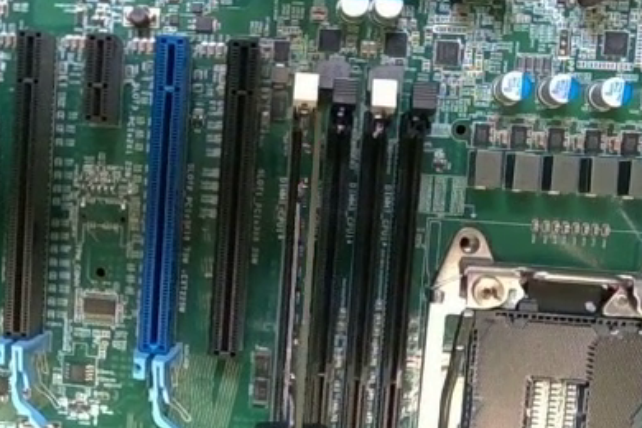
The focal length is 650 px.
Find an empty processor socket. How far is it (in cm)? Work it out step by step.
Position in the image: (565, 405)
Endpoints: (466, 405), (638, 421)
Size in the image = √((638 - 466)² + (421 - 405)²) = 173 px
Actual size ≈ 4.9 cm
Distance from the camera = focal length · actual size / size in the image = 650 · 4.9 / 173 = 18.4 cm
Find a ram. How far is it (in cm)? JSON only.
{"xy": [298, 292], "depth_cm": 19.0}
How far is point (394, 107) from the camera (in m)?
0.168
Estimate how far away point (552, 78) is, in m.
0.177
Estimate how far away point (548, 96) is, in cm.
17.8
